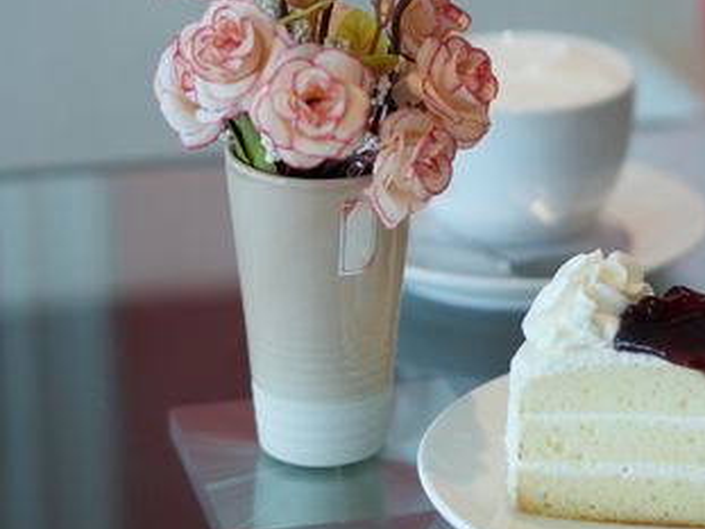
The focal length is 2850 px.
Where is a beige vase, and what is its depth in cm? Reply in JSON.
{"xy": [316, 312], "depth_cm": 84.8}
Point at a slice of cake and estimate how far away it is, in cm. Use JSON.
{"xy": [683, 407], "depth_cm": 80.8}
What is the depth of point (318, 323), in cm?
85.0
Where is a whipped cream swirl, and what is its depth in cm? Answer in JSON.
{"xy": [585, 303], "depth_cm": 81.3}
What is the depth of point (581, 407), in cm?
80.9
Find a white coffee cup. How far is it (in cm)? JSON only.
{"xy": [542, 141], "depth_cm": 97.6}
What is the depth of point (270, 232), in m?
0.836
